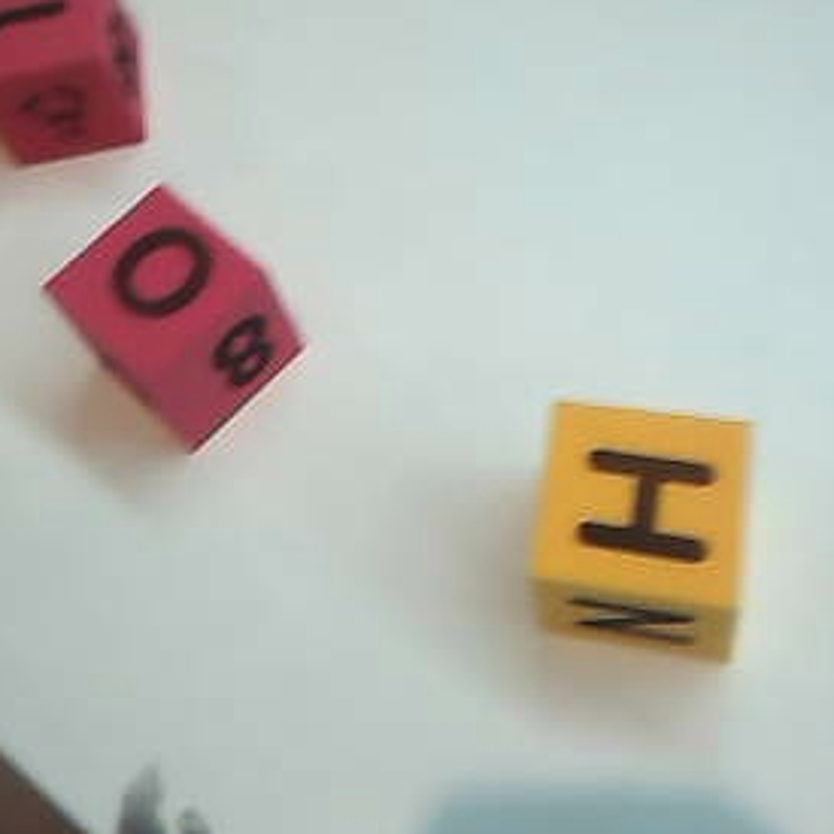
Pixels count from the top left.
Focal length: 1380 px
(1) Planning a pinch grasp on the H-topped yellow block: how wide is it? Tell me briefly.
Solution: 4.9cm
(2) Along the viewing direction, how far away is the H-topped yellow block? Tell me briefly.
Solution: About 33.9cm from the camera.
